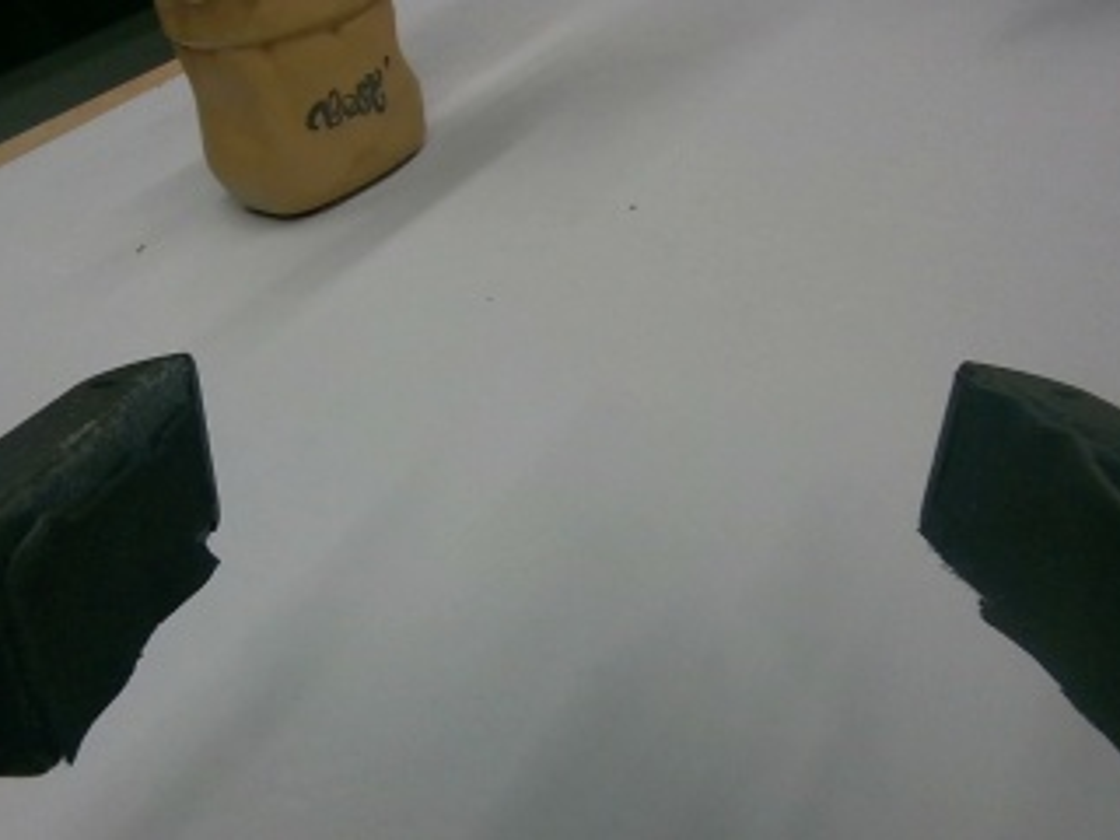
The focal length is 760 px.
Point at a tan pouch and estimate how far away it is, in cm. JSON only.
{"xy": [306, 89], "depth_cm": 24.8}
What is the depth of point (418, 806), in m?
0.126
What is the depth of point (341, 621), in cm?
15.5
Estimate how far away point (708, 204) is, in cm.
24.0
